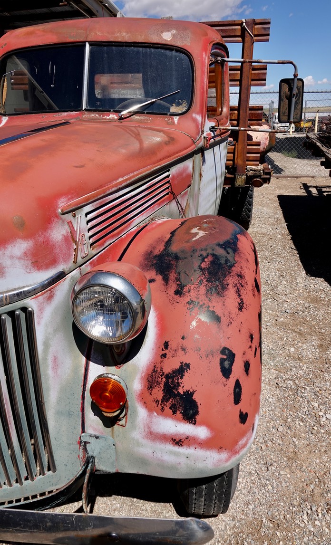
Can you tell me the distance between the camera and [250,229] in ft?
22.0

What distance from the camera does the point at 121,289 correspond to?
1.38 m

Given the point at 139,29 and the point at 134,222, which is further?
the point at 139,29

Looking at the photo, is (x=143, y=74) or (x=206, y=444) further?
(x=143, y=74)

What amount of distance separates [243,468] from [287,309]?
214cm

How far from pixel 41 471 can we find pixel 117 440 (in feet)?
1.02

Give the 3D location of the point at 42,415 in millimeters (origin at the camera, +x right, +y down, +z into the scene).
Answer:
(-449, 521, 1505)

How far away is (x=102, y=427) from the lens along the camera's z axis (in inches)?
62.3

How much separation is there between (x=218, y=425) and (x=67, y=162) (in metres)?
1.19

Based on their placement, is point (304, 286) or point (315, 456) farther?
point (304, 286)

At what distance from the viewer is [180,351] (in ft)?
5.14

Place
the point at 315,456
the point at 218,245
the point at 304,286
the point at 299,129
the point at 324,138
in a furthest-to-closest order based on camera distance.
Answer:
the point at 299,129
the point at 324,138
the point at 304,286
the point at 315,456
the point at 218,245

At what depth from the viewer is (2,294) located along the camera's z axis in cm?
133

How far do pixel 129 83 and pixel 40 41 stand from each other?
31.0 inches

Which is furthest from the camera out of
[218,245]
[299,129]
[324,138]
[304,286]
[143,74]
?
[299,129]

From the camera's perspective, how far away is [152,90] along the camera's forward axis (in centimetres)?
286

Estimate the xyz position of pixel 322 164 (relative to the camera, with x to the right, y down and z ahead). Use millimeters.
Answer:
(2836, -1948, 7438)

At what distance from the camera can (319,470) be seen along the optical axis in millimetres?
2246

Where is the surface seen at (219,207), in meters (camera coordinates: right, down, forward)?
(0.89, -1.07, 6.77)

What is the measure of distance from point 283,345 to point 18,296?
2.65m

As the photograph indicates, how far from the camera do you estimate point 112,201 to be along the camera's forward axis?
1864 mm

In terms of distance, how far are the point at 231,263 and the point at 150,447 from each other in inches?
32.4

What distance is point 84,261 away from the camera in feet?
5.41
